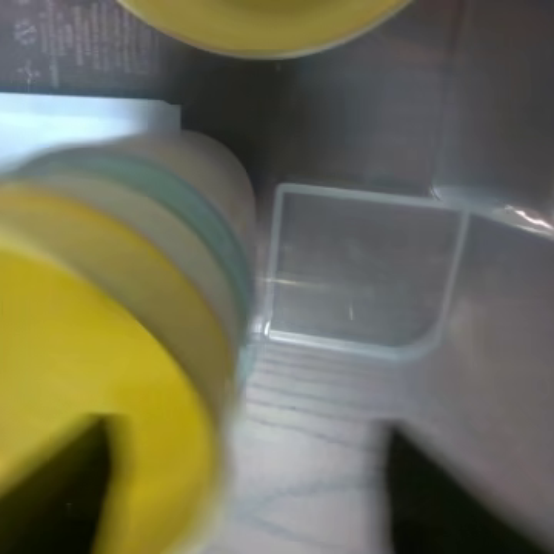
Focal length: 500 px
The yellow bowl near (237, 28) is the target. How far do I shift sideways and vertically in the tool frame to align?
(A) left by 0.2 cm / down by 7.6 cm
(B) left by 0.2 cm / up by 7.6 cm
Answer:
(B)
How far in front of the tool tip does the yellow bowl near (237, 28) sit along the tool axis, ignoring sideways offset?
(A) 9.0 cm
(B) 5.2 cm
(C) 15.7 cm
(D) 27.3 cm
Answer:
(A)
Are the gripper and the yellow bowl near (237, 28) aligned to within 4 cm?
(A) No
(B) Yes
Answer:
(A)
